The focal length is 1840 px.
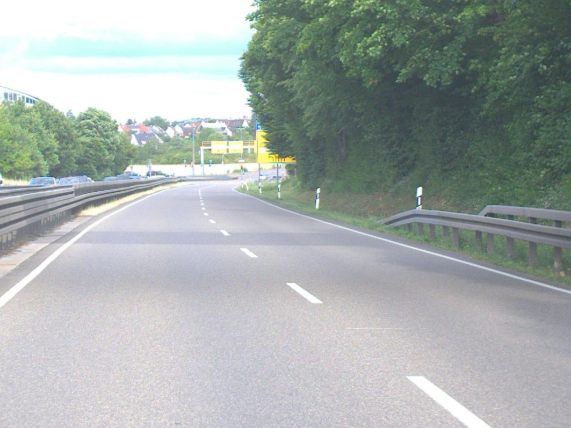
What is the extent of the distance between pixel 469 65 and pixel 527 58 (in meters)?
5.19

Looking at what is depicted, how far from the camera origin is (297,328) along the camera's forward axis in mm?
17739

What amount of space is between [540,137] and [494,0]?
13.5 feet

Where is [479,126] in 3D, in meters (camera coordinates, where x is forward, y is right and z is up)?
(65.15, 6.83, 3.06)

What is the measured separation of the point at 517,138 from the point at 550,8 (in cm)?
1882

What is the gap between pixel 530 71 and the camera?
5308 centimetres

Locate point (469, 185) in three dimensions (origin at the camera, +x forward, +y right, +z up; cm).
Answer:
(6456, 643, 100)

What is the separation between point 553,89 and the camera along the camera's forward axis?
51908 millimetres

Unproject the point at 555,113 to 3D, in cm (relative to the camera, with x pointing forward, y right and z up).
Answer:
(5076, 738, 275)

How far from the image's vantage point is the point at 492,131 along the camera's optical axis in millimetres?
62342

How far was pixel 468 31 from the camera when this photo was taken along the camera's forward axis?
193 feet

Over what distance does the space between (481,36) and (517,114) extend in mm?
7363

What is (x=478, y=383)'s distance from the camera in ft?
43.4

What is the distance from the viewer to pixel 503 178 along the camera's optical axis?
54975 mm

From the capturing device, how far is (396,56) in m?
66.6

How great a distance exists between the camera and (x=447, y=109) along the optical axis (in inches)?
2872

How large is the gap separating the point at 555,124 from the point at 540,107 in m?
0.69
